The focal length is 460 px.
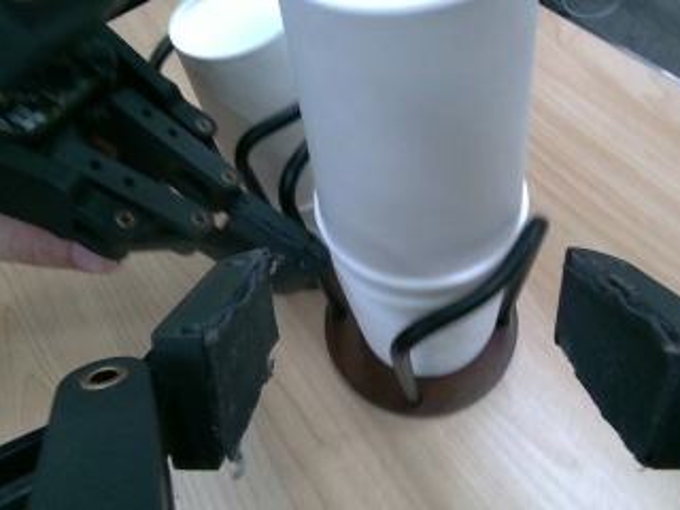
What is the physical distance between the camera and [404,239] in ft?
0.438

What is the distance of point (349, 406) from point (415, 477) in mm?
49

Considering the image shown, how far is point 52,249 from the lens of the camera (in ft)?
0.546

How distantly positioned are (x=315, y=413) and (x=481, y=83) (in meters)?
0.204

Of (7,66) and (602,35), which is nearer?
(7,66)

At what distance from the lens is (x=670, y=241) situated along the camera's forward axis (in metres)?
0.259

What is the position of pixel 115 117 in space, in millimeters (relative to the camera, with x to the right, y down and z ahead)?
(-77, -47, 165)

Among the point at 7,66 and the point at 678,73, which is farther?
the point at 678,73

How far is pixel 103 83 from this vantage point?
156 mm

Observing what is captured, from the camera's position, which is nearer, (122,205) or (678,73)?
(122,205)

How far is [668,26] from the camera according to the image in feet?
3.691

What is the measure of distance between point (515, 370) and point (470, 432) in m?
0.041

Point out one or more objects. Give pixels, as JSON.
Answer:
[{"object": "black wire holder", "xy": [462, 304]}]

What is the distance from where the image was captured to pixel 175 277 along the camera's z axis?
31.7cm

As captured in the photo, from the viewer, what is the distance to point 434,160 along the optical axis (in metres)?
0.111

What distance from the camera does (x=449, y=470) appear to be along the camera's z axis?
227mm

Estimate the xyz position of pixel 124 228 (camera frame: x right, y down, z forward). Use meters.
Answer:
(-0.065, -0.008, 0.146)

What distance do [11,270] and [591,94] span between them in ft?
1.441
